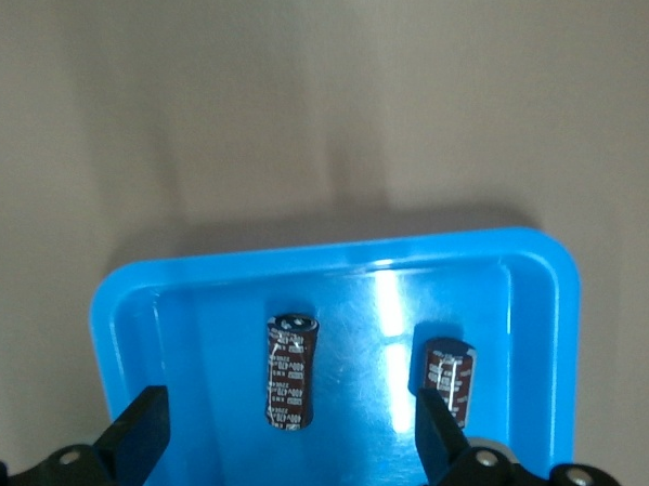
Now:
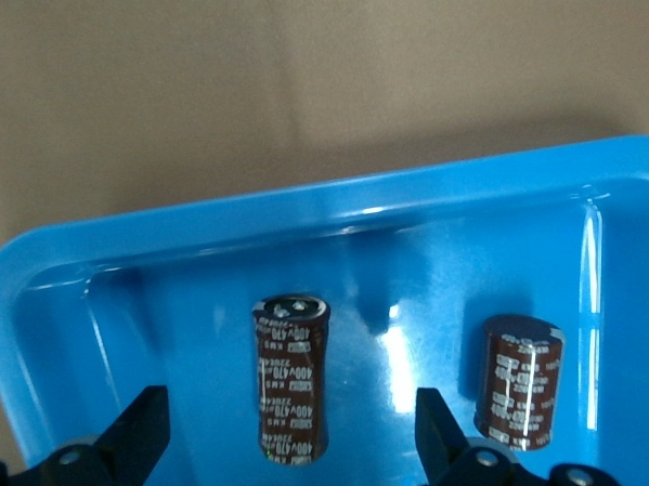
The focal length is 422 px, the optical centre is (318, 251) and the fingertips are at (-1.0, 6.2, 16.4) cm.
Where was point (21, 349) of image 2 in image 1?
[117, 339]
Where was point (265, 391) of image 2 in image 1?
[272, 377]
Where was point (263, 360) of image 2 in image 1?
[272, 356]
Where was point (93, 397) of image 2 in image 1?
[153, 375]
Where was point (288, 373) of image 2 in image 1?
[288, 366]
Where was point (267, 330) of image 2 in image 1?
[275, 336]
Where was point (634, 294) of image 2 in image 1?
[530, 328]
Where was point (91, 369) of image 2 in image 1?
[153, 356]
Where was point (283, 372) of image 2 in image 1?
[284, 365]
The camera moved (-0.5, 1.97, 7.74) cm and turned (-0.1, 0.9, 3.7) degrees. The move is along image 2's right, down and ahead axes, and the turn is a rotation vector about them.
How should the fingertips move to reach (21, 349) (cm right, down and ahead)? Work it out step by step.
Same point in image 1: (117, 339)
Lens distortion: small
With the camera's turn undone = (117, 339) rotated by (0.1, -0.9, -3.7) degrees = (115, 352)
Disparity in x = 115 - 21 = 94 px
Pixels from centre = 115 - 318 = -203 px
Depth = (focal length * move right - pixels from centre * move ahead) / disparity = (422 * (-0.5) - (-203) * 7.74) / 94 = (-211 - (-1571.22)) / 94 = 1360.22 / 94 = 14.5 cm
Right of the camera ≈ -10.4 cm
Down from the camera ≈ 3.4 cm
Offset = (right, down, depth) - fingertips = (-10.4, 3.4, 14.5) - (-1.0, 6.2, 16.4) = (-9.4, -2.8, -1.9) cm
Between the fingers? no
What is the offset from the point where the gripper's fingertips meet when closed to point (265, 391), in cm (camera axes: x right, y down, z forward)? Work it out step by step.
Same point in image 1: (272, 377)
Lens distortion: small, but there's too little parallax to triangulate reliably
Depth ≈ 15.4 cm
Right of the camera = (x - centre x) * depth / focal length = (265 - 318) * 15.4 / 422 = -1.9 cm
Down from the camera = (y - centre y) * depth / focal length = (391 - 251) * 15.4 / 422 = 5.1 cm
Offset = (right, down, depth) - fingertips = (-1.9, 5.1, 15.4) - (-1.0, 6.2, 16.4) = (-0.9, -1.1, -1.0) cm
Between the fingers? maybe
